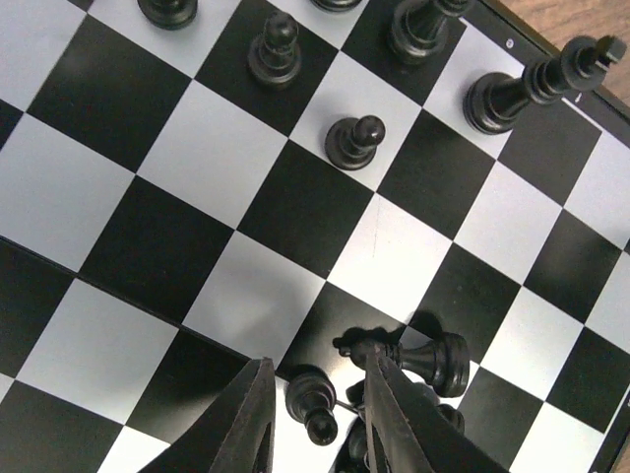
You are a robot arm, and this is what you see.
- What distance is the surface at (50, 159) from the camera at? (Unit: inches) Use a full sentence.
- The camera is separated from the surface at (50, 159) by 4.1 inches.
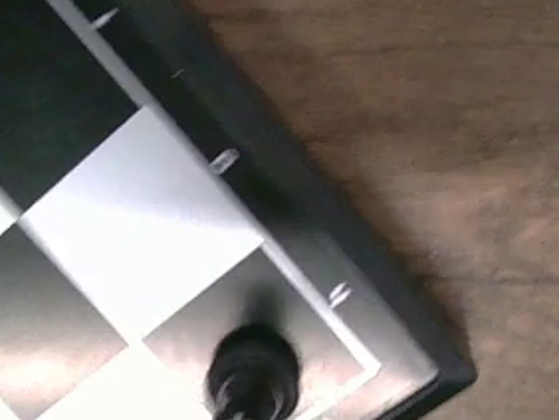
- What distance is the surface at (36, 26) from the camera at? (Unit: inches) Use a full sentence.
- The camera is separated from the surface at (36, 26) by 5.2 inches.
